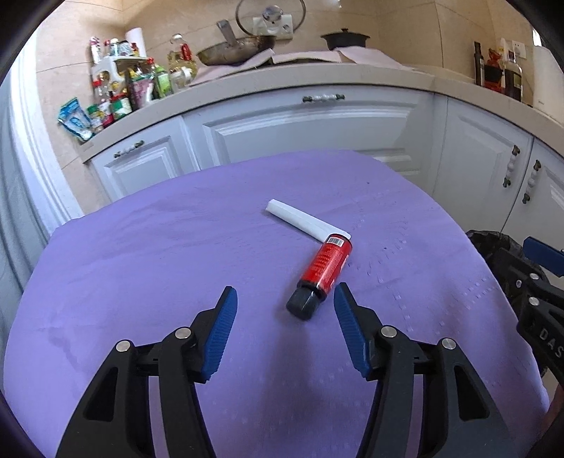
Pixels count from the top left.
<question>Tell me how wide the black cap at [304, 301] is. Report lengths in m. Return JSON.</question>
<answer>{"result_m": 0.019}</answer>
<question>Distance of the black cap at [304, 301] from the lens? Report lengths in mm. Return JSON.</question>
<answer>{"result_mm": 137}</answer>
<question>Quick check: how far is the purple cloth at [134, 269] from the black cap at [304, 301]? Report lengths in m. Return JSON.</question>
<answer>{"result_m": 0.195}</answer>
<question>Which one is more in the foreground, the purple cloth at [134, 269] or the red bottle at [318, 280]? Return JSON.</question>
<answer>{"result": "red bottle"}</answer>
